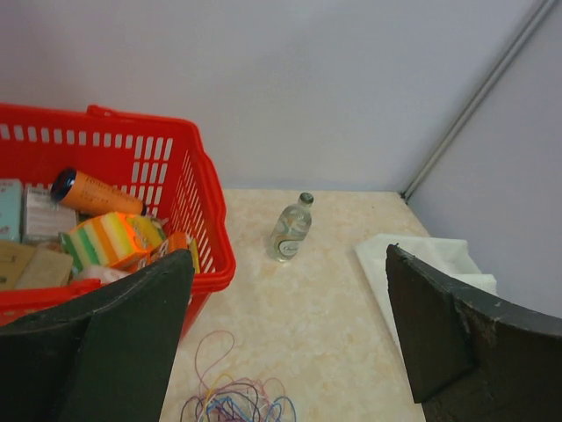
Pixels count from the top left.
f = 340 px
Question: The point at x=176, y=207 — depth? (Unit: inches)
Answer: Close to 23.4 inches.

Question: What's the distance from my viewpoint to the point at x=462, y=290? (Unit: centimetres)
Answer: That's 9.4 centimetres.

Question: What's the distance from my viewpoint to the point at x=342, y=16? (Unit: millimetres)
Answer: Roughly 659 millimetres.

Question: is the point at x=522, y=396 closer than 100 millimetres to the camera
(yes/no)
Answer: Yes

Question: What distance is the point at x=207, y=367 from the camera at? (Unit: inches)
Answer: Roughly 21.0 inches from the viewpoint.

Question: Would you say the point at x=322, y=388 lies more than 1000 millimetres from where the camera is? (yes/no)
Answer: No

